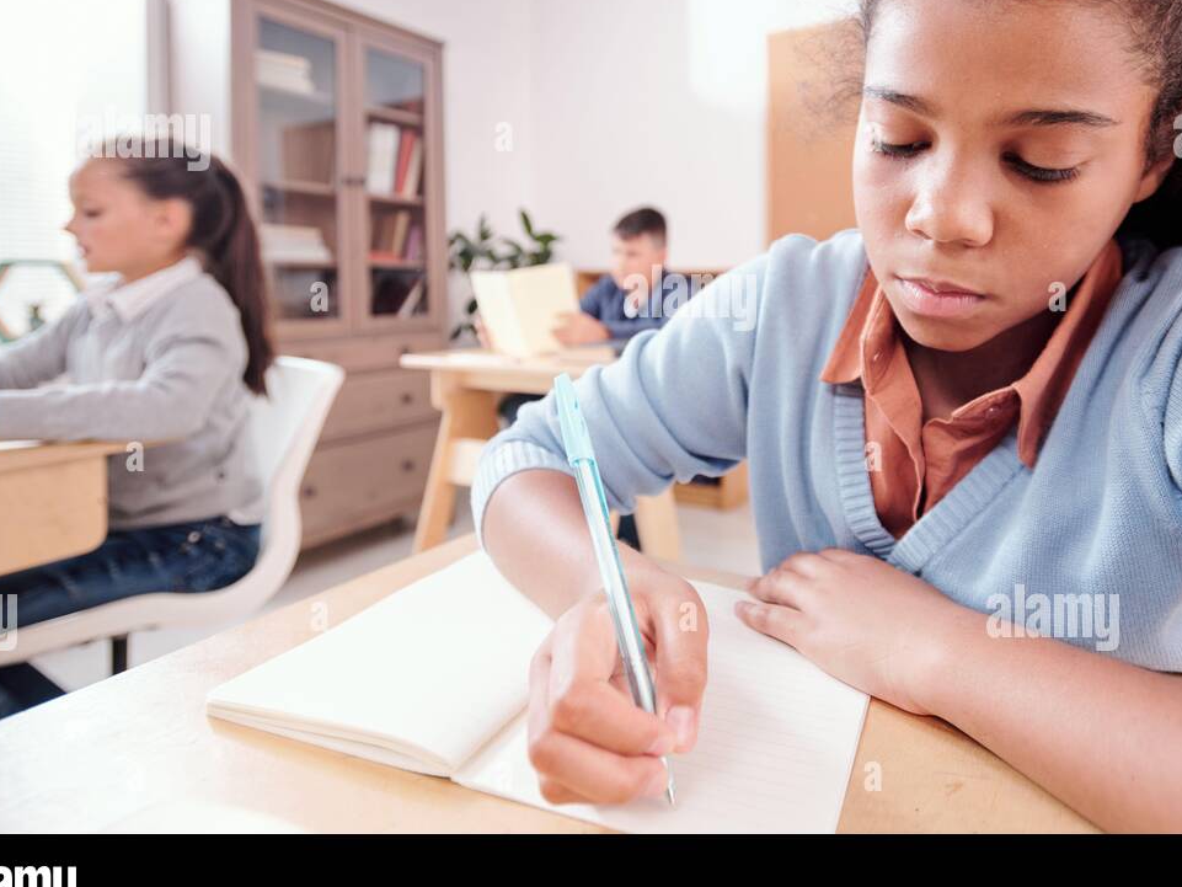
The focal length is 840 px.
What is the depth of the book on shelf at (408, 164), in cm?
326.8
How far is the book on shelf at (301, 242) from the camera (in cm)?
285.2
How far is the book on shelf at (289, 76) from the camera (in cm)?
271.9
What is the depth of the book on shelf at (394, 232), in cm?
324.4
